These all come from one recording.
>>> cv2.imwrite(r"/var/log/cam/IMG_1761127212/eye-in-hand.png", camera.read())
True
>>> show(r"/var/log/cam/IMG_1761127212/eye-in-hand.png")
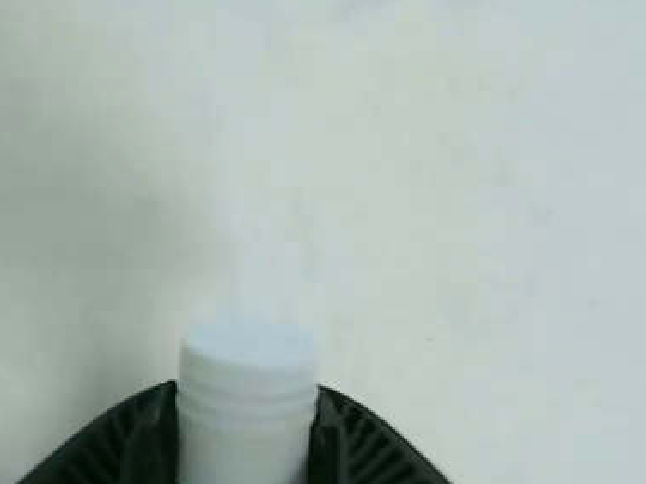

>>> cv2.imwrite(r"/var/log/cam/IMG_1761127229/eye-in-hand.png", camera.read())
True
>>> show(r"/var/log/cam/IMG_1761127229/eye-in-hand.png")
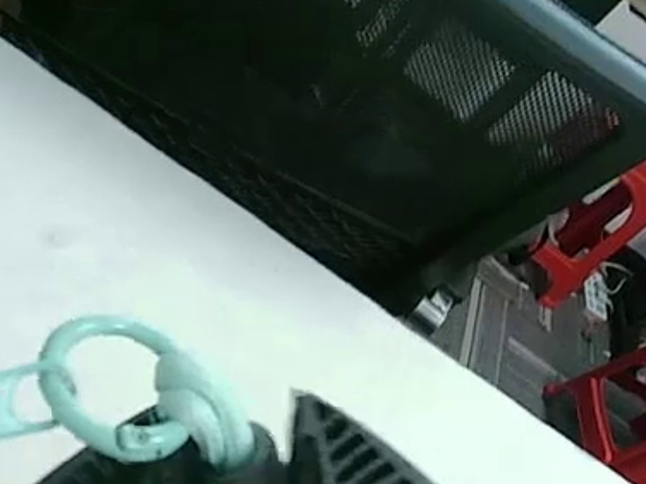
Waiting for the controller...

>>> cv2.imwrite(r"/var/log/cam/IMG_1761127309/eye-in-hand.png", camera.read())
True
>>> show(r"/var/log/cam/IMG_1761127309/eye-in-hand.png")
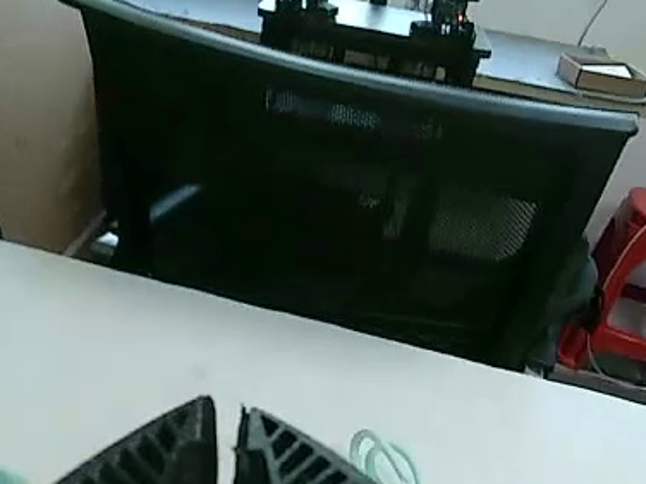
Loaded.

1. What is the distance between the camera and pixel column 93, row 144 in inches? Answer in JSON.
{"answer_in": 60.4}
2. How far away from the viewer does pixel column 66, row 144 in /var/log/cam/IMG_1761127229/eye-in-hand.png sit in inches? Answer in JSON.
{"answer_in": 16.8}
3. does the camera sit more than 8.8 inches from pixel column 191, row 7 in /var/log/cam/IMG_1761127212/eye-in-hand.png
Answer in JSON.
{"answer": false}
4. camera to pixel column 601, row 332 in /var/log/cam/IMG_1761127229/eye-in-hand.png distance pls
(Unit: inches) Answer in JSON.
{"answer_in": 84.0}
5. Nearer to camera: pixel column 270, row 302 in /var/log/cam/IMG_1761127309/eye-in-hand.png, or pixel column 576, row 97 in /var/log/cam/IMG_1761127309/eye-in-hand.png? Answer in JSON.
{"answer": "pixel column 270, row 302 in /var/log/cam/IMG_1761127309/eye-in-hand.png"}
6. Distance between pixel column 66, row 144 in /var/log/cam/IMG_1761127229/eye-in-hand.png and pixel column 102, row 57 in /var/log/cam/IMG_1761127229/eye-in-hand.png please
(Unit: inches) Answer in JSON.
{"answer_in": 7.8}
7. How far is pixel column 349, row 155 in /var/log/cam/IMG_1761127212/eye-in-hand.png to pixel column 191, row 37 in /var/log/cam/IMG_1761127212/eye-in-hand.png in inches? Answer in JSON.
{"answer_in": 1.7}
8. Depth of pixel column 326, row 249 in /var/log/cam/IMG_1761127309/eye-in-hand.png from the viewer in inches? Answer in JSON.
{"answer_in": 28.7}
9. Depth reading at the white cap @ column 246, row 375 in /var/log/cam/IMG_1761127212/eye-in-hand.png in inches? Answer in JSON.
{"answer_in": 4.7}
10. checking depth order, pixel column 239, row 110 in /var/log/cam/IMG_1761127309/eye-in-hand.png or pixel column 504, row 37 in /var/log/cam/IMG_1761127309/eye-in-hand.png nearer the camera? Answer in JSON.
{"answer": "pixel column 239, row 110 in /var/log/cam/IMG_1761127309/eye-in-hand.png"}
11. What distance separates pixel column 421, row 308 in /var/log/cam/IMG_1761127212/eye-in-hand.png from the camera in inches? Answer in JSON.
{"answer_in": 7.3}
